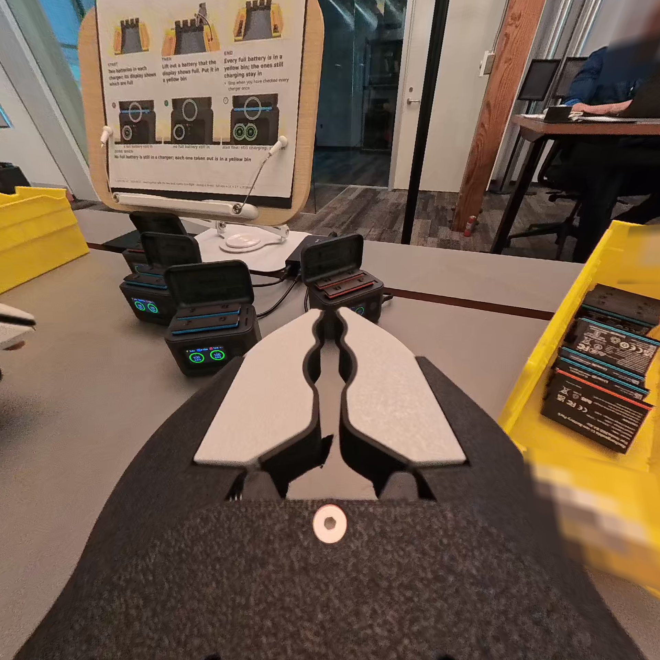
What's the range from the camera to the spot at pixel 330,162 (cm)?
~470.5cm

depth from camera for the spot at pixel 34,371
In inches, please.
~10.9in

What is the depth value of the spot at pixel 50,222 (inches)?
~17.0in

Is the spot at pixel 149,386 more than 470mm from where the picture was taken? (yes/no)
no

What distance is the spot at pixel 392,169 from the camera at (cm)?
~351.4cm

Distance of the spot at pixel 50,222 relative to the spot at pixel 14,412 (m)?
~0.345m

